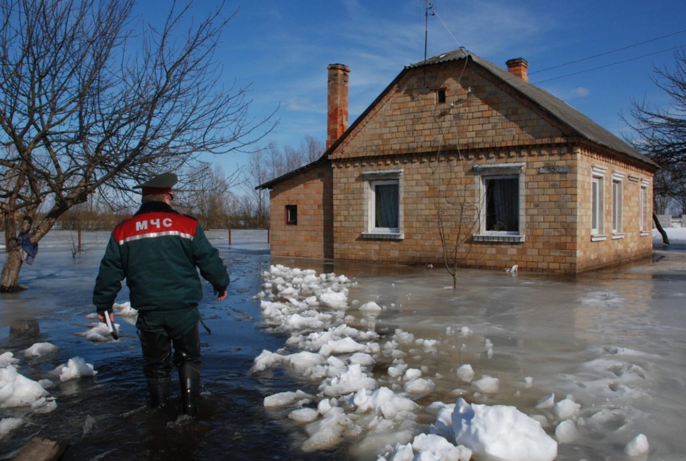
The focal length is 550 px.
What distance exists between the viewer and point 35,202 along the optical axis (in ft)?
32.3

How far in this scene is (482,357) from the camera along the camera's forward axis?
573 cm

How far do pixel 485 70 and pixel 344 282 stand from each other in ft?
23.1

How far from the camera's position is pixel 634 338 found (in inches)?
256

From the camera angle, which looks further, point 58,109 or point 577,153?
point 577,153

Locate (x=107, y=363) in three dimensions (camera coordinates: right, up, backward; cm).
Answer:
(-245, -138, -576)

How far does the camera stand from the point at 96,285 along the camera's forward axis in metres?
4.30

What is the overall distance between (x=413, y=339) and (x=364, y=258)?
10.4 meters

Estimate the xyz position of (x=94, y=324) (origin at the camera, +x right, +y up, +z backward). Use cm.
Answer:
(-350, -132, -778)

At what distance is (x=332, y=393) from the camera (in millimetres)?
4641

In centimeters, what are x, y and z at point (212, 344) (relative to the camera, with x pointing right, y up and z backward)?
(-156, -136, -659)

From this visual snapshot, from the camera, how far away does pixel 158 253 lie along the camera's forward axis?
13.9 ft

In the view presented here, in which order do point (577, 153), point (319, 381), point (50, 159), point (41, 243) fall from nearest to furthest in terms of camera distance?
point (319, 381) < point (50, 159) < point (577, 153) < point (41, 243)

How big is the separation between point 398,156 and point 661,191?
57.5 ft

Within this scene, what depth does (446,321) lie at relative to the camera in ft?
24.8

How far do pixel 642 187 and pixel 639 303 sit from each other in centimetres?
1353

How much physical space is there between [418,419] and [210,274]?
6.40 ft

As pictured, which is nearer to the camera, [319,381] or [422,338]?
[319,381]

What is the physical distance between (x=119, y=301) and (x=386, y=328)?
5364 mm

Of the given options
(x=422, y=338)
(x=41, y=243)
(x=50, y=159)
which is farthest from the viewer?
(x=41, y=243)

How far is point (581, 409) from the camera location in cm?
422

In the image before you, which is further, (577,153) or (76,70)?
(577,153)

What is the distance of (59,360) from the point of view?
5.84m
